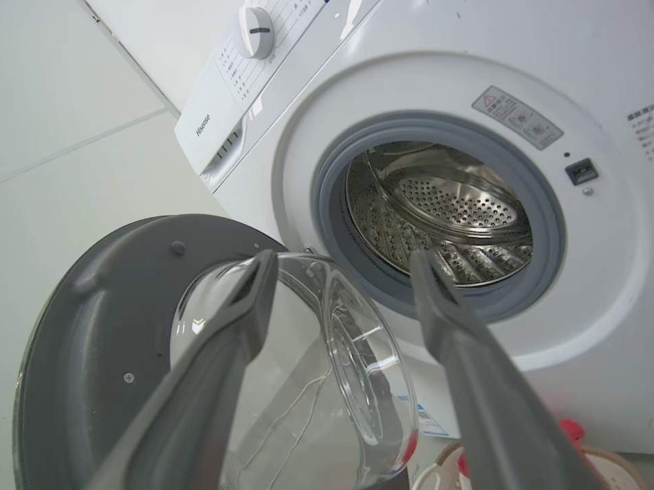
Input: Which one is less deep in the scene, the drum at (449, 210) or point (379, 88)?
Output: point (379, 88)
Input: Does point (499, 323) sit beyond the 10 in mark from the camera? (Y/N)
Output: Y
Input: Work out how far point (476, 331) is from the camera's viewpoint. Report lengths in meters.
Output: 0.081
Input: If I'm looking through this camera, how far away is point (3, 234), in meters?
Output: 0.938
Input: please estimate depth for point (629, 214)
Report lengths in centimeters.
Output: 30.4
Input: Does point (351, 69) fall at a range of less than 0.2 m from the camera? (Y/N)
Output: N
